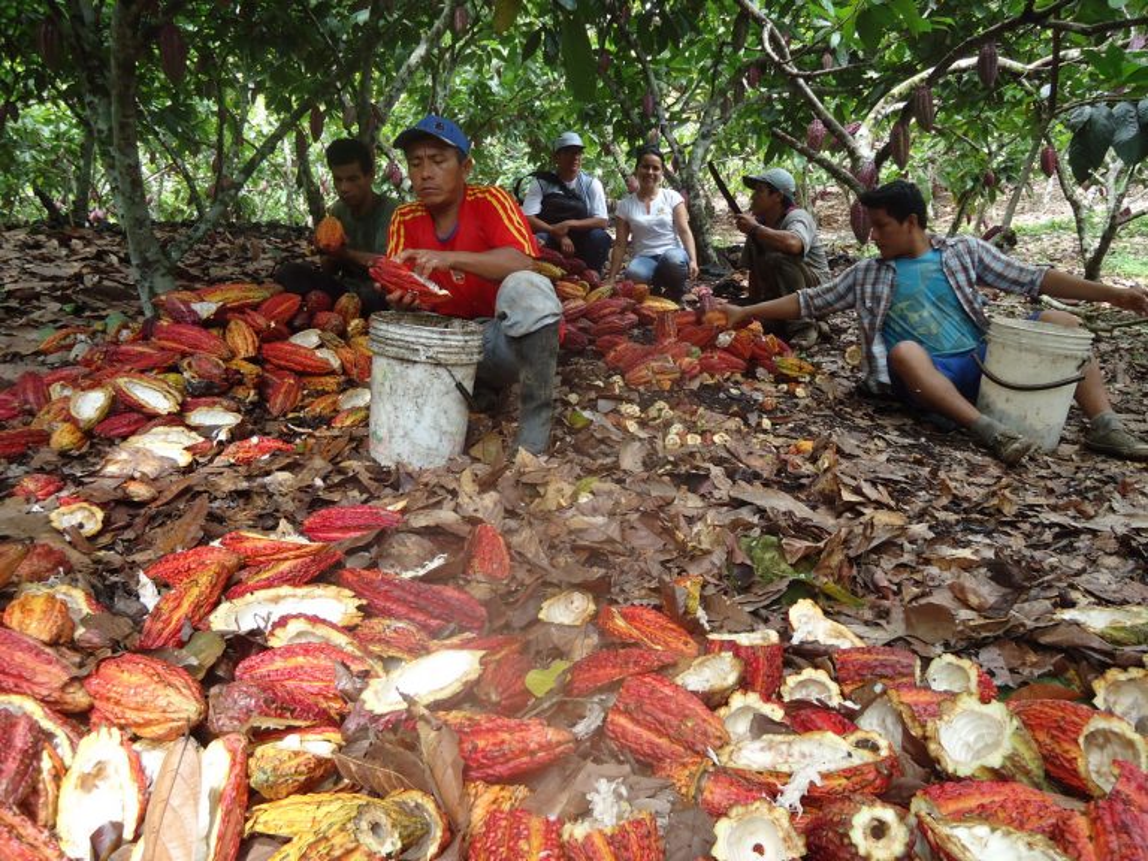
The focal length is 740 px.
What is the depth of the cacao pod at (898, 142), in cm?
316.0
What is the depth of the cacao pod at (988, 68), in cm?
331.6
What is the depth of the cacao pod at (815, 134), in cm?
509.4
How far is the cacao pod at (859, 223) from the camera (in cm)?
436.7
